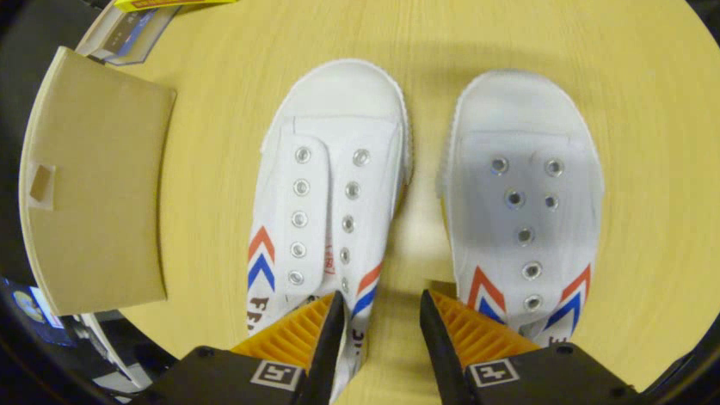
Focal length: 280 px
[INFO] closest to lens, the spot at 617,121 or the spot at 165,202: spot at 617,121
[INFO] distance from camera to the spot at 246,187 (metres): 0.198
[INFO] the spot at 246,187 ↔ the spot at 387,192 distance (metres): 0.120
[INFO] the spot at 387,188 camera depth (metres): 0.129
